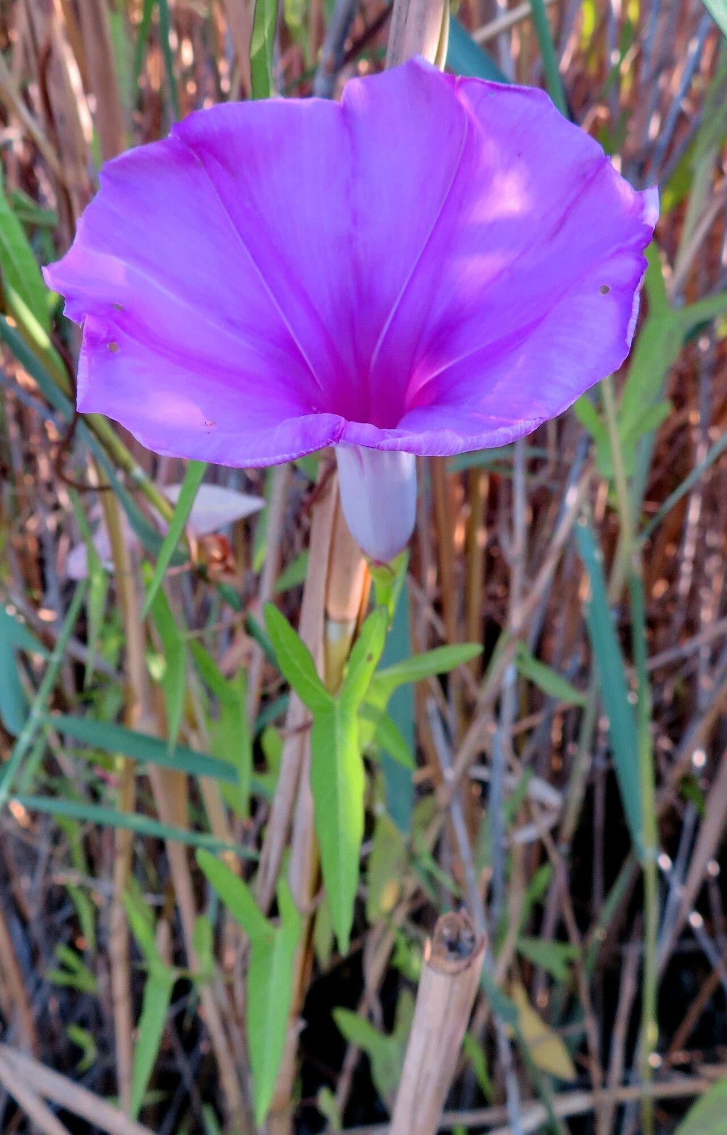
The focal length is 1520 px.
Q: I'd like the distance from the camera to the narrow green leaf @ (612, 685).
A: 11.6 inches
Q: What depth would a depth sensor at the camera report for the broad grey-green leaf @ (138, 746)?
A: 10.9 inches
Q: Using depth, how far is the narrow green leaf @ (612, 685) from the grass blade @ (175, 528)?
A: 4.3 inches
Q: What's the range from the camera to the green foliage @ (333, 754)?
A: 8.7 inches
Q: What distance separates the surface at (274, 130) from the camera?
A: 7.5 inches
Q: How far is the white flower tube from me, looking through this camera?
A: 7.9 inches
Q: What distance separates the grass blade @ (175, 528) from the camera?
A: 8.8 inches
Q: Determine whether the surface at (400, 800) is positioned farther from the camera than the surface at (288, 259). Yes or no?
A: yes
